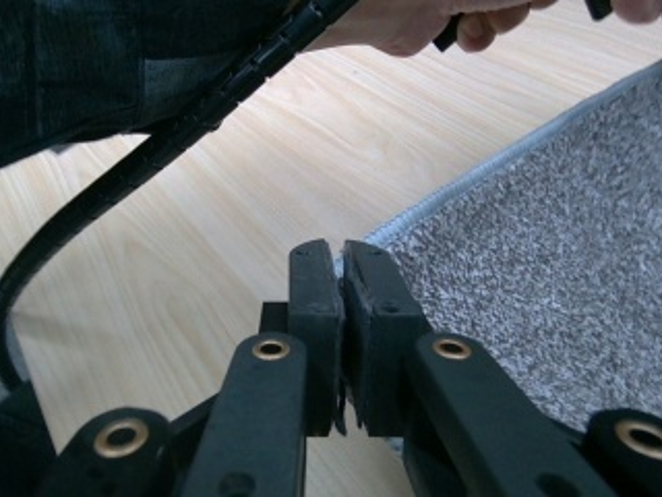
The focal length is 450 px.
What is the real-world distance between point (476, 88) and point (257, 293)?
0.26 meters

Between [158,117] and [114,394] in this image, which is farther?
[114,394]

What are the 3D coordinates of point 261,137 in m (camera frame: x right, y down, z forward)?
(-0.051, -0.080, 0.324)

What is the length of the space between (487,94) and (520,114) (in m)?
0.04

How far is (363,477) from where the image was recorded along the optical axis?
17.1 cm

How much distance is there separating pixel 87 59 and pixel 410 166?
8.68 inches

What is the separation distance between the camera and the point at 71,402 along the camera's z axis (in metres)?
0.19

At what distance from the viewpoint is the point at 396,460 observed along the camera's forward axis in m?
0.17

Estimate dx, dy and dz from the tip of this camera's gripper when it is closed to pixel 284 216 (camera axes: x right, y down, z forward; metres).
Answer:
(-0.028, -0.026, 0.156)

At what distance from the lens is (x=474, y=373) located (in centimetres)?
6.6

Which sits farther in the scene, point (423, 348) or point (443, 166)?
point (443, 166)

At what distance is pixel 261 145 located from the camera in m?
0.32

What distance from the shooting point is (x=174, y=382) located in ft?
0.65

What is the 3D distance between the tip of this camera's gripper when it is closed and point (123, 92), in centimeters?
7.6

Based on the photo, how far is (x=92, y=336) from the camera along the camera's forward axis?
0.695 feet

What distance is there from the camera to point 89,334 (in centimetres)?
21.2

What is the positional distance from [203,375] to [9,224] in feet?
0.57

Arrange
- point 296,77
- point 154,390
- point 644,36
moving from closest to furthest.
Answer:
1. point 154,390
2. point 296,77
3. point 644,36

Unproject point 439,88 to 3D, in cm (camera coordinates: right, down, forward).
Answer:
(8.6, -12.8, 36.7)

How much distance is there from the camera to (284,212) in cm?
27.1

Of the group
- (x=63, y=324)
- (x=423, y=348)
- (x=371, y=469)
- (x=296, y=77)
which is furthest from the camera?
(x=296, y=77)

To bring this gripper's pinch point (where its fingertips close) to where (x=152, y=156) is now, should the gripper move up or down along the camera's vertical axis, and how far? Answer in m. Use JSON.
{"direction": "up", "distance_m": 0.035}

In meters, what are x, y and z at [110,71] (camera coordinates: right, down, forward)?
(-0.059, -0.047, 0.115)

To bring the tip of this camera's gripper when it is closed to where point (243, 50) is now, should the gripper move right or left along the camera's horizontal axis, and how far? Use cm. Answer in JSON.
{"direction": "left", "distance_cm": 2.6}

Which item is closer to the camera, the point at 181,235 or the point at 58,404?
the point at 58,404

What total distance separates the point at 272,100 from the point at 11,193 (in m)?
0.20

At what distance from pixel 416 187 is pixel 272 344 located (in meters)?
0.23
